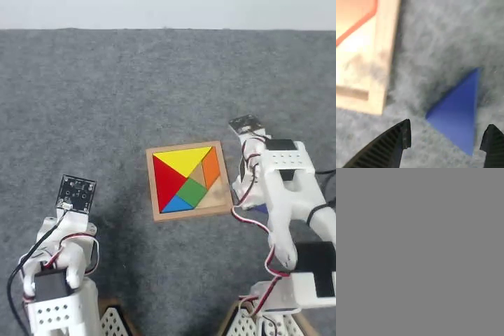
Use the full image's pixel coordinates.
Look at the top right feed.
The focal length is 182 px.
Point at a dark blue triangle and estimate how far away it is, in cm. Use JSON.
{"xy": [457, 111], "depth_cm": 12.3}
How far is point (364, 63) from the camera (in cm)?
11.3
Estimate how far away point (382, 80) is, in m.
0.11
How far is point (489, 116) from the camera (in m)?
0.13
